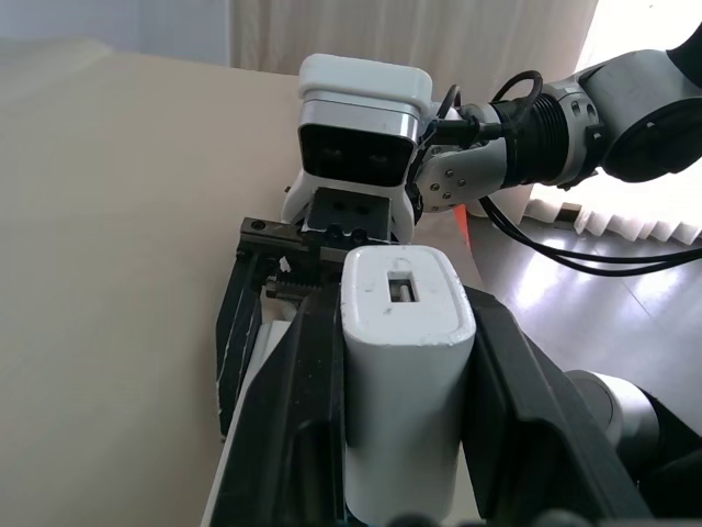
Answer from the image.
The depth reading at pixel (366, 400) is 7.3 centimeters.
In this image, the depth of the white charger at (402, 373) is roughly 6.9 centimeters.
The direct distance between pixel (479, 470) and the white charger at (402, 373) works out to 1.9 centimeters.
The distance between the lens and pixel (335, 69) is 15.0 centimeters.
